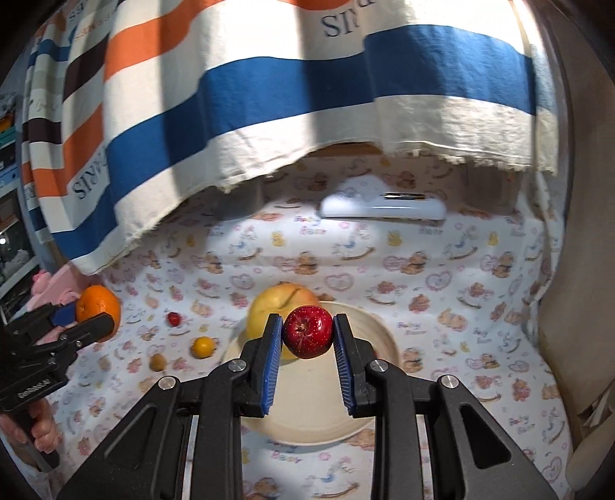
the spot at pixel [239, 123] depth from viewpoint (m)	0.167
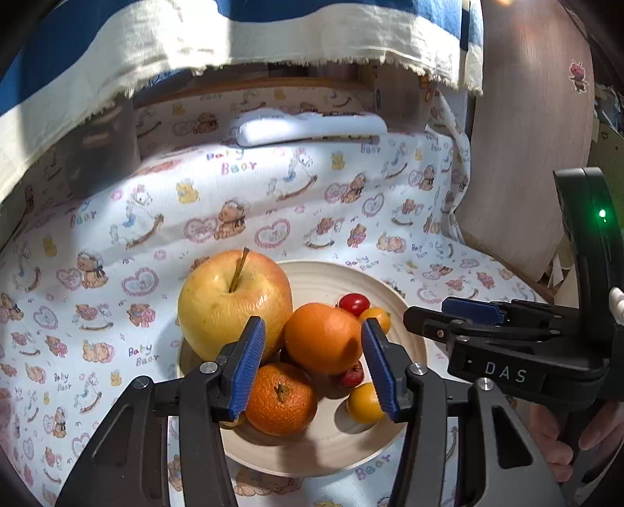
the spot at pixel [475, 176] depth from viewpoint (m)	0.304
